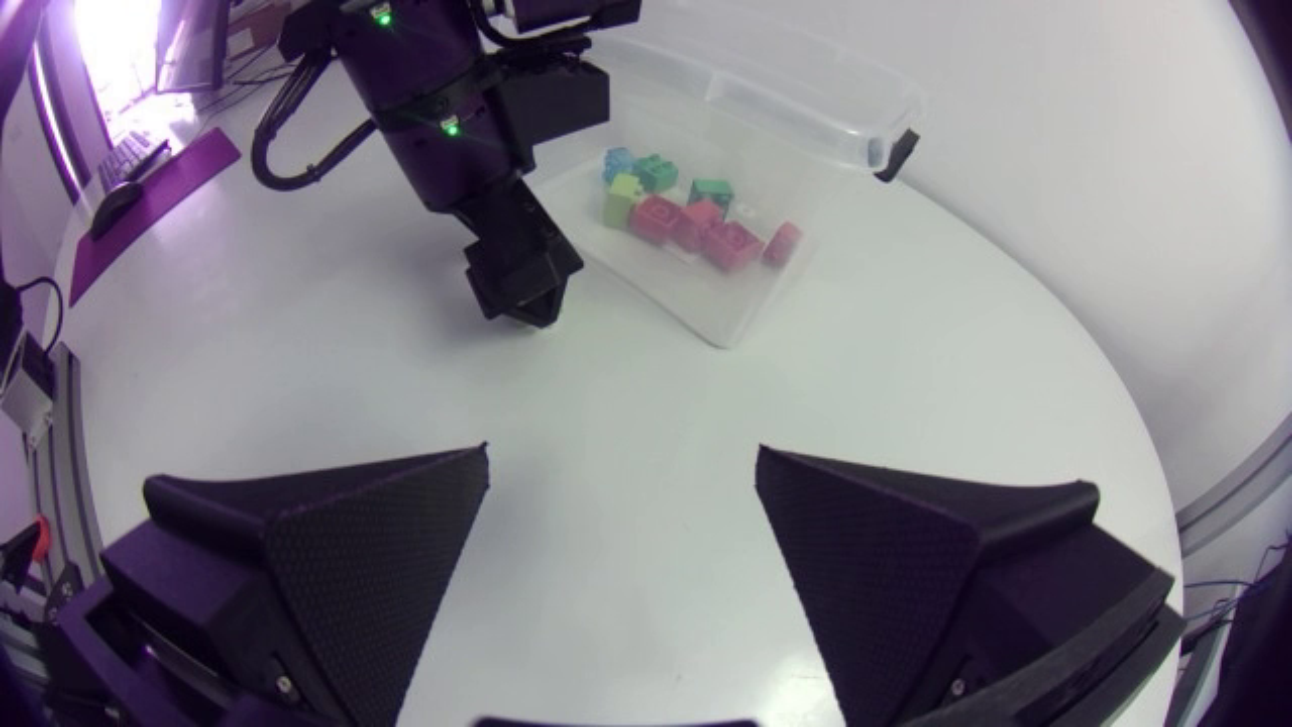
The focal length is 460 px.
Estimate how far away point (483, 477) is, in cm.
10.3
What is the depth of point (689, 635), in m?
0.190
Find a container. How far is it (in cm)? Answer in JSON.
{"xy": [747, 122], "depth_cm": 16.1}
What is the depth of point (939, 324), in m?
0.344
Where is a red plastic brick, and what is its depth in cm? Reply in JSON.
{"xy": [733, 245], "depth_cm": 23.6}
